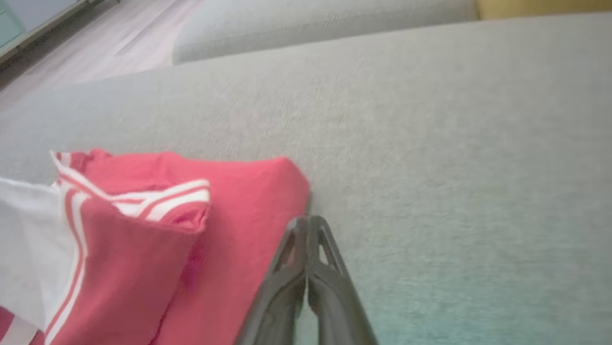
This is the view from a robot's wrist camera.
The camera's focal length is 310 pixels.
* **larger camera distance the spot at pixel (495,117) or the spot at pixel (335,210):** The spot at pixel (495,117)
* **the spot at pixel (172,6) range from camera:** 219 cm
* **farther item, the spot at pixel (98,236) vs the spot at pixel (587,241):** The spot at pixel (587,241)
